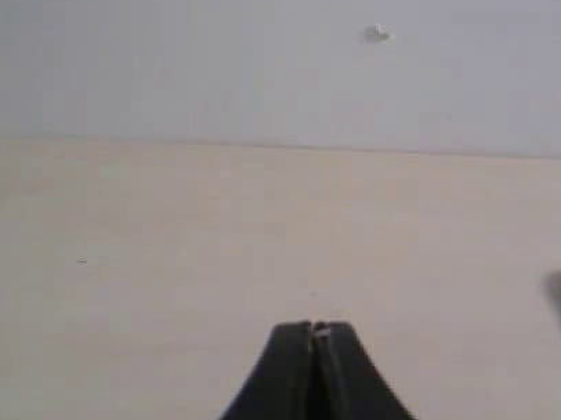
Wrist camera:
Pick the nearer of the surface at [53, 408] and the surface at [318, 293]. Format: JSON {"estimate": "surface at [53, 408]"}
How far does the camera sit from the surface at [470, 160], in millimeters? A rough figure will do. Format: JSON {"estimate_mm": 705}
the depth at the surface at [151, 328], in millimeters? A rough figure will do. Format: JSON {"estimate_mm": 456}
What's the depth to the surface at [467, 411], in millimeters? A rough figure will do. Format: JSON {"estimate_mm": 411}
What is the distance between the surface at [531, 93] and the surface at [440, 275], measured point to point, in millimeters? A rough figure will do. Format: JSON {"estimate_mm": 258}
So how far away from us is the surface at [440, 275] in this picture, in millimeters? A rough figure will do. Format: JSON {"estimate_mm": 527}
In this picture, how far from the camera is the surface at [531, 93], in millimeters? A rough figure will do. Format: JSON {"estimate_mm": 675}
